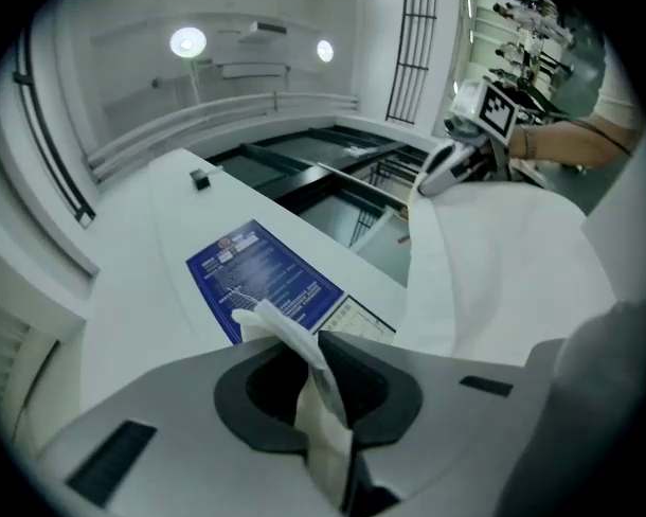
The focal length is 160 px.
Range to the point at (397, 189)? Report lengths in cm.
161 cm
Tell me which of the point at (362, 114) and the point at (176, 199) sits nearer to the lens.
The point at (176, 199)
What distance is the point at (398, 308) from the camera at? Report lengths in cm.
43 cm
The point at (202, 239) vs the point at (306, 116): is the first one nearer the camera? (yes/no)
Yes
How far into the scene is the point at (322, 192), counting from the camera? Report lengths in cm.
147 cm
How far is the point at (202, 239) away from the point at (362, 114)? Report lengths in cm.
568 cm
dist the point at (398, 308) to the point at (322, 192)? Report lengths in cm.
132 cm
